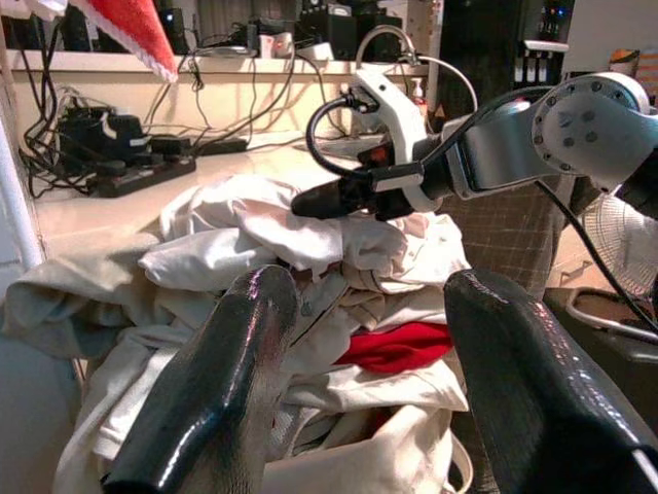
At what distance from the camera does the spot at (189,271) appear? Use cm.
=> I'd estimate 30.1 cm.
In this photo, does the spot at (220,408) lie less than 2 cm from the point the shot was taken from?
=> no
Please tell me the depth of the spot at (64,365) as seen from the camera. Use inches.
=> I'd say 13.4 in.
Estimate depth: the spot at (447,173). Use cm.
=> 30.1 cm or so.
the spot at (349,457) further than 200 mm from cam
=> yes
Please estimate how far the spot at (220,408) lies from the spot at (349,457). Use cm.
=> About 28.4 cm apart.
